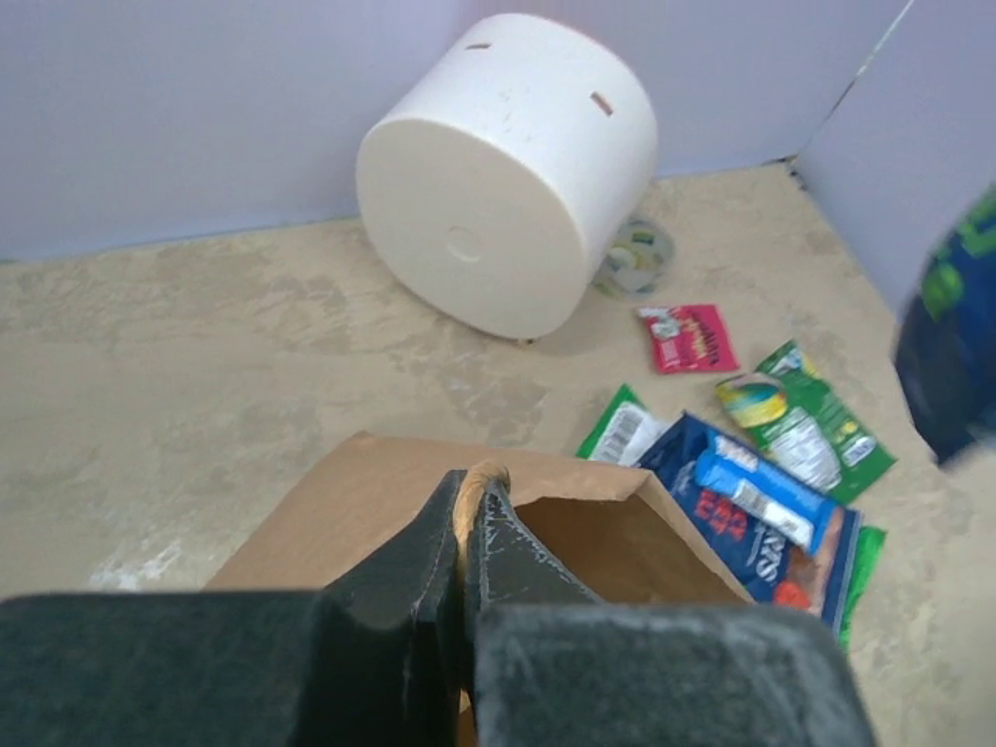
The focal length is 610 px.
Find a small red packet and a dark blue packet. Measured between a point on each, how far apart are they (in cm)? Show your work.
Small red packet: pixel (690, 335), depth: about 68.3 cm
Dark blue packet: pixel (775, 571), depth: about 50.6 cm
Gap across the image: about 21.2 cm
Depth gap = 68.3 - 50.6 = 17.7 cm
Straight-line distance = sqrt(gap across the image^2 + depth gap^2) = sqrt(21.2^2 + 17.7^2) = 27.6 cm
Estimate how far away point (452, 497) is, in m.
0.120
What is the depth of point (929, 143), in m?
0.722
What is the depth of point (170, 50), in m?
0.492
